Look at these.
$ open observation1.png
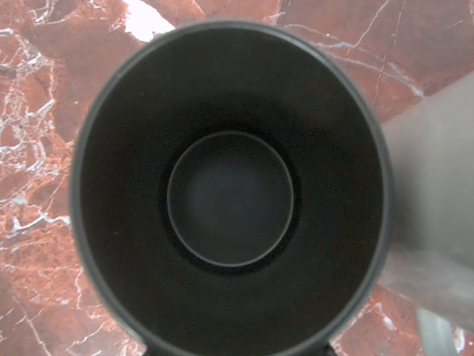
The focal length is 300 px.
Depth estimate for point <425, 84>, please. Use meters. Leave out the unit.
0.178
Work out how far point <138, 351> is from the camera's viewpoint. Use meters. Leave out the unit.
0.160
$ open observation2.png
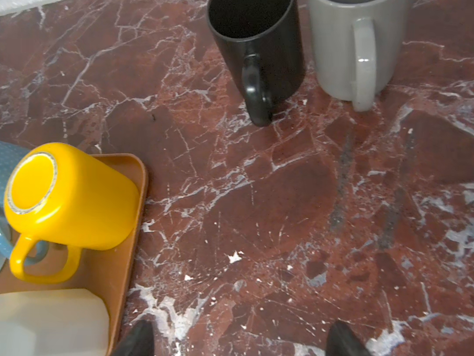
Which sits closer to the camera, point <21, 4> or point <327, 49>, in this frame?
point <327, 49>
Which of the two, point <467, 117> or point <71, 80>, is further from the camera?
point <71, 80>
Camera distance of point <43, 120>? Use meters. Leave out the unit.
0.429
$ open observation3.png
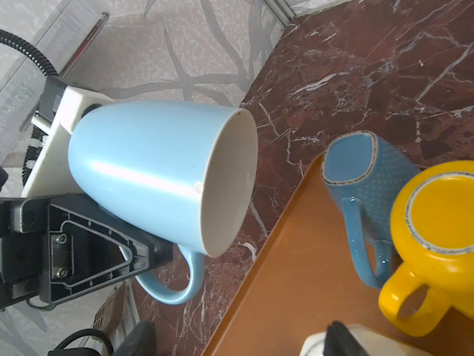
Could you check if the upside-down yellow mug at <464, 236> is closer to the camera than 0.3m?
Yes.
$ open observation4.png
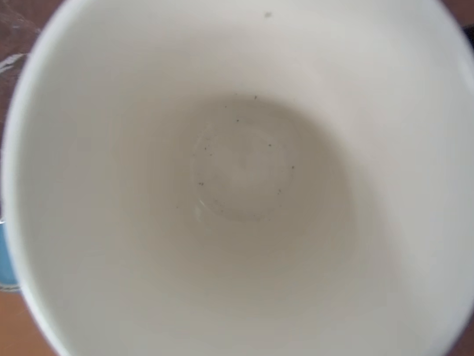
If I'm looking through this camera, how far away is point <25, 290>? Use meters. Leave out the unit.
0.049
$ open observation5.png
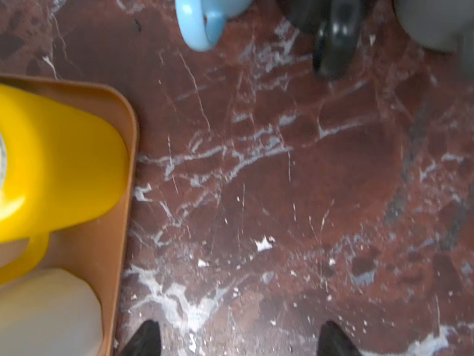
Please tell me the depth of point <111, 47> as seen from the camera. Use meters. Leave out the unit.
0.242
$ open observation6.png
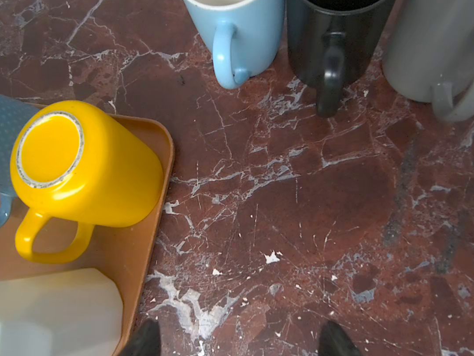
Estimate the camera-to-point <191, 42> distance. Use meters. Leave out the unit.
0.325
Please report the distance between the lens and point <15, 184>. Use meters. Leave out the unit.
0.204
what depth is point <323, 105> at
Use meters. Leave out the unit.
0.226
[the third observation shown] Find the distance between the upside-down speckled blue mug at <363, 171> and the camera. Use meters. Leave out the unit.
0.234
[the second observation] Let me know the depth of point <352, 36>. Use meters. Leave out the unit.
0.218
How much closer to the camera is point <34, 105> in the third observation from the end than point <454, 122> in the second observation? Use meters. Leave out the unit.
0.215
